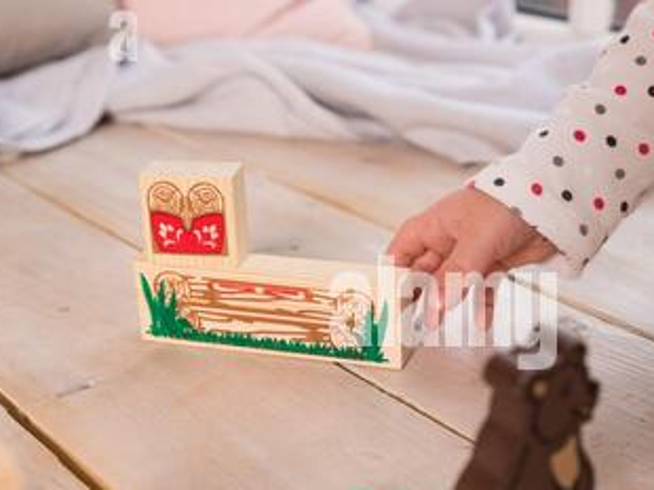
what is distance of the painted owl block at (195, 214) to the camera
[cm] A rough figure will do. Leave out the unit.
60
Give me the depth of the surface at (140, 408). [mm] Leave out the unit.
576
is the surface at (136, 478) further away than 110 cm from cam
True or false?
false
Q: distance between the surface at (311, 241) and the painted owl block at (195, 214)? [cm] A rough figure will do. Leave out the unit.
11
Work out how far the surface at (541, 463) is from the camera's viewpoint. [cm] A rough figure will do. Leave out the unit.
45
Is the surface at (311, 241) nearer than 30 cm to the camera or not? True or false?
false
